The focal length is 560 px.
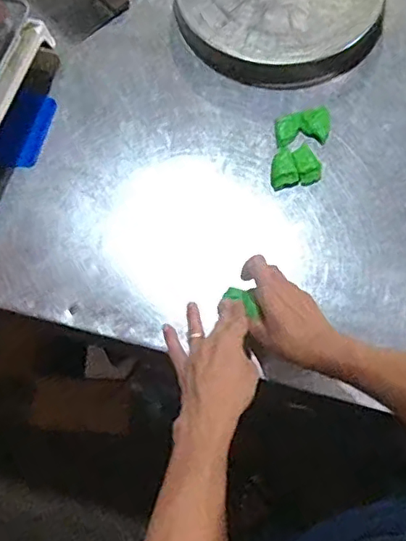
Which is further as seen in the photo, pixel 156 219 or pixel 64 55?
pixel 64 55

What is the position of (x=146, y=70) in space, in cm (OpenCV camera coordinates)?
(-8.3, -29.4, 80.5)

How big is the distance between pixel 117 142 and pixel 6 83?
0.524 feet

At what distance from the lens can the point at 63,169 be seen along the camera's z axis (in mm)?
761

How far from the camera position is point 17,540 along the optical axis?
1.426m

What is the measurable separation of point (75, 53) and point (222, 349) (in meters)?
0.522

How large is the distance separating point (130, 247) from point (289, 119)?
27.9cm

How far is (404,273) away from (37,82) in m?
0.572

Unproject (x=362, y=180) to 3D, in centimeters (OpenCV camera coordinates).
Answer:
(21.2, -12.0, 73.4)

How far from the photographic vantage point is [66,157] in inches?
30.26

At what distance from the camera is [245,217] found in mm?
735

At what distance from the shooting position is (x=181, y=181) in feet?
2.462

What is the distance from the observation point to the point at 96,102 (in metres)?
0.796

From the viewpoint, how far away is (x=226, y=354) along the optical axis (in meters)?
0.555

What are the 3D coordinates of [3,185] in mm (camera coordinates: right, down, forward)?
(-271, -117, 755)

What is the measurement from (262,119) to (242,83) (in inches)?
2.66

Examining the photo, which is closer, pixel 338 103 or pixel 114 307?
pixel 114 307

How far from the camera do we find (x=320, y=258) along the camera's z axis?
710 millimetres

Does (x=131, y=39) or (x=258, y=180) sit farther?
(x=131, y=39)

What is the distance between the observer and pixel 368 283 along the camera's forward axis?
69.1 cm

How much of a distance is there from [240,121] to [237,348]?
1.138 ft
